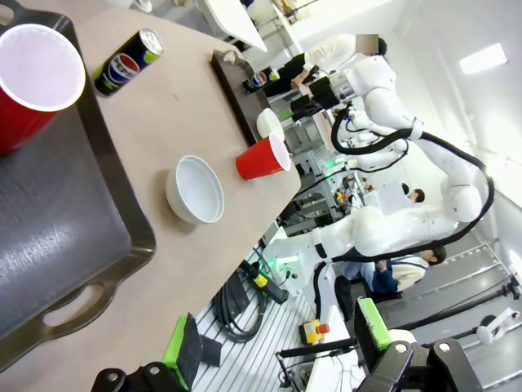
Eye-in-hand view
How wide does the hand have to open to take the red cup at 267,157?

A grasp on the red cup at 267,157 requires a jaw opening of about 76 millimetres.

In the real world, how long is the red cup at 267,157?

Along its longest axis, the red cup at 267,157 measures 130 millimetres.

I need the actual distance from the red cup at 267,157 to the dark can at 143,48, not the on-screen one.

Between the red cup at 267,157 and the dark can at 143,48, the distance is 367 millimetres.

